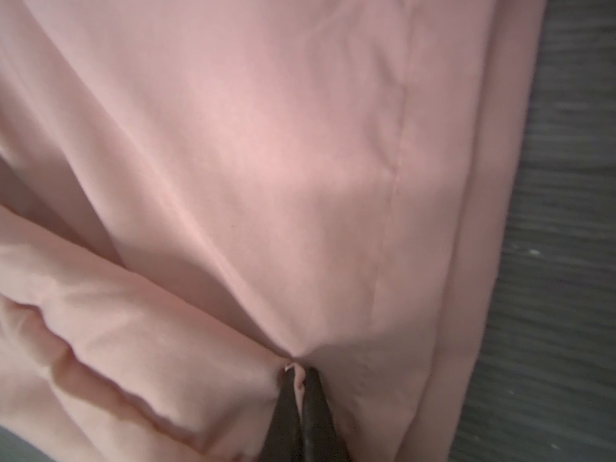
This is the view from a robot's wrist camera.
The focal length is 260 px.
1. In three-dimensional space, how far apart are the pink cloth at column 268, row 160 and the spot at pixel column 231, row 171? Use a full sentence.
The real-world distance between the pink cloth at column 268, row 160 and the spot at pixel column 231, row 171 is approximately 1.3 centimetres.
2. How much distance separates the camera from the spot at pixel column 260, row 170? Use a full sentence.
From where the picture was taken, the spot at pixel column 260, row 170 is about 7.9 centimetres away.
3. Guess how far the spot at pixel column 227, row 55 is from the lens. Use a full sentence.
The spot at pixel column 227, row 55 lies at roughly 7.4 centimetres from the camera.
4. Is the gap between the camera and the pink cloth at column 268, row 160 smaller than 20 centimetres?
Yes
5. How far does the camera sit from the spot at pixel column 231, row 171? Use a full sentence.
The distance from the camera to the spot at pixel column 231, row 171 is 8.2 centimetres.
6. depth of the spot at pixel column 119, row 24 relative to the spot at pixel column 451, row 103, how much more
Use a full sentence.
Measured from the camera, the spot at pixel column 119, row 24 sits behind the spot at pixel column 451, row 103 by 2.0 centimetres.
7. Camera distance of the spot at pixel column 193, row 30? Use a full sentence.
The distance between the lens and the spot at pixel column 193, row 30 is 7.6 centimetres.
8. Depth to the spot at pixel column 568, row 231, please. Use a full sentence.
Along the camera's viewing axis, the spot at pixel column 568, row 231 is 6.7 centimetres out.
